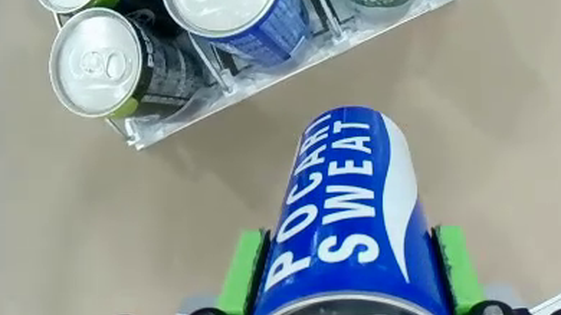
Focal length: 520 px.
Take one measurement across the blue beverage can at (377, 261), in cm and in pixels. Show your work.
Real size ~ 4.3 cm
Edges: (266, 261), (438, 261)
Size in pixels = 438 - 266 = 172 px
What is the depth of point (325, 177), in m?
0.150
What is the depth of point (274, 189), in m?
0.344
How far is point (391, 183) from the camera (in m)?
0.149
